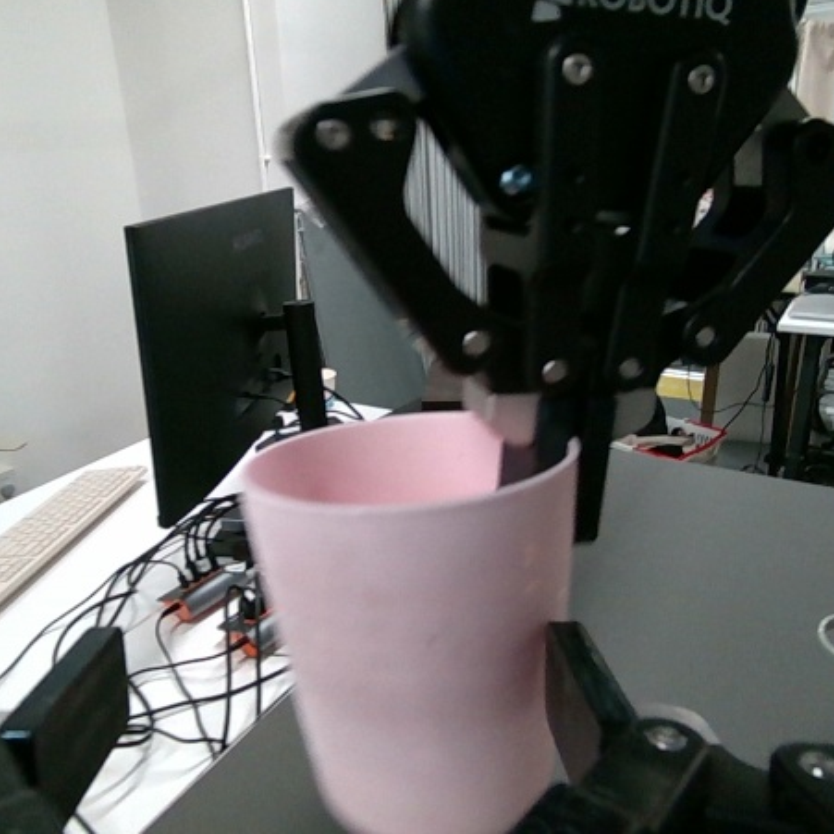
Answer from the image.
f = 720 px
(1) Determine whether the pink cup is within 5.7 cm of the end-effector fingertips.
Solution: Yes.
